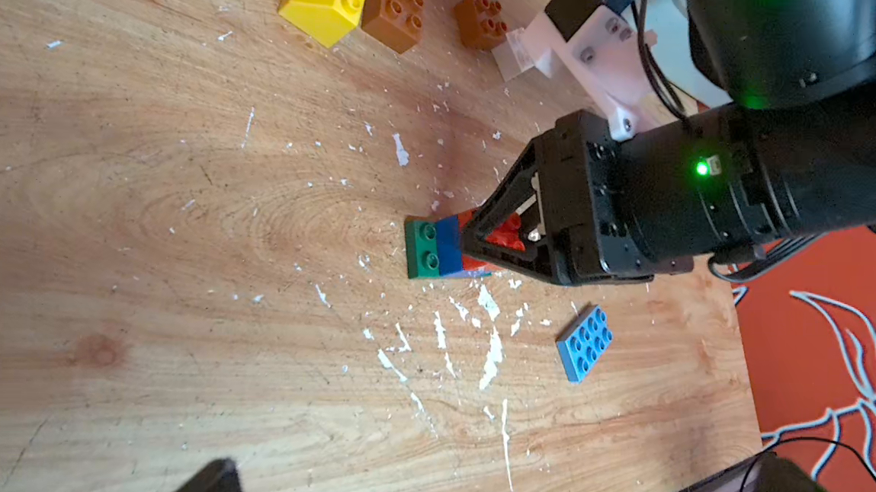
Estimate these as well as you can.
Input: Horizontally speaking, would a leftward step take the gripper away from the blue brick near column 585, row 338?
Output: yes
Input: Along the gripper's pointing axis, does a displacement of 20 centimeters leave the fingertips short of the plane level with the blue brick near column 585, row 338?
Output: yes
